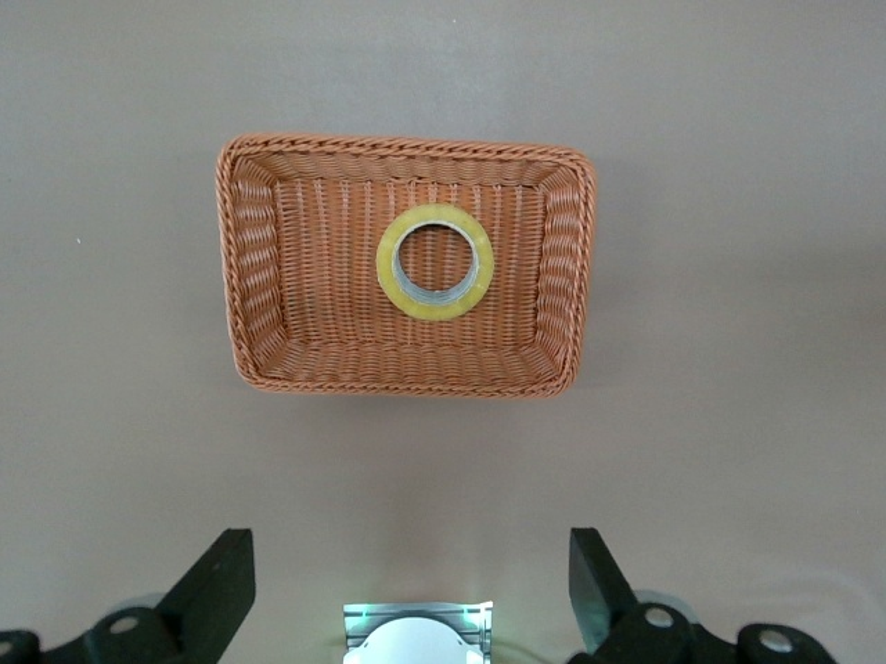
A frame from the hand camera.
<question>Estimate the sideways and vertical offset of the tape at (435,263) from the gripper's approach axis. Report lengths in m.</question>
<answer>0.003 m left and 0.105 m up</answer>
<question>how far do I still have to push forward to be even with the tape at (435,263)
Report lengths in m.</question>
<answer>0.410 m</answer>
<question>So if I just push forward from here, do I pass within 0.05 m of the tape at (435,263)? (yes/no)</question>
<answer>No</answer>
